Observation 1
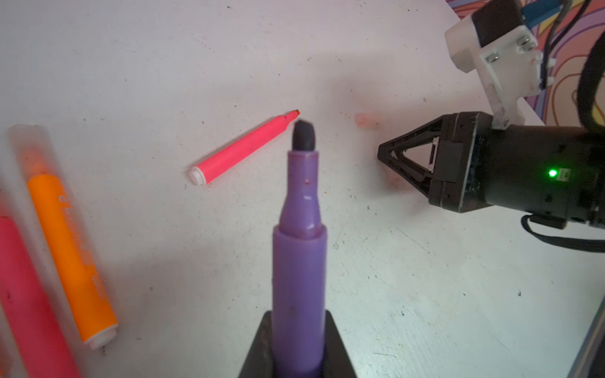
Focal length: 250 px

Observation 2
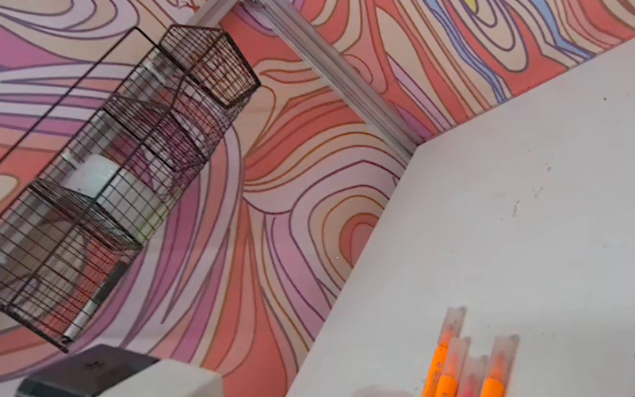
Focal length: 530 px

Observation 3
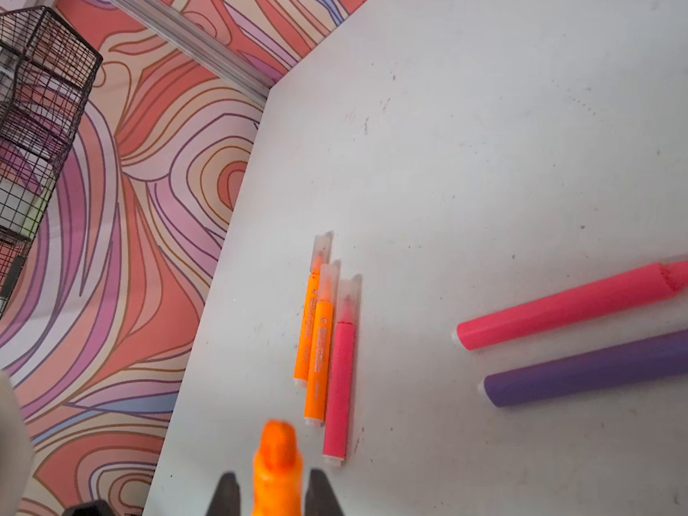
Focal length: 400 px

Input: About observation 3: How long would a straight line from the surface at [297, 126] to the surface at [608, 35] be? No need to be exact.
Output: 39cm
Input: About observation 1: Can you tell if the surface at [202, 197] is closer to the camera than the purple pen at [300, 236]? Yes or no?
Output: no
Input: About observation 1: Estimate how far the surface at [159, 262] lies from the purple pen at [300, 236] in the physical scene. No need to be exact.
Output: 14cm
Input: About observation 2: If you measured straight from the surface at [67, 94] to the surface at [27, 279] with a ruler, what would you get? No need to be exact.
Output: 22cm
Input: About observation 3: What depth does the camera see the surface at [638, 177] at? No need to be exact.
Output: 23cm
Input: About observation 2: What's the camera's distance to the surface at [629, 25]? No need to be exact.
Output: 58cm
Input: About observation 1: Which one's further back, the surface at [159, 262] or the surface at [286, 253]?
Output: the surface at [159, 262]
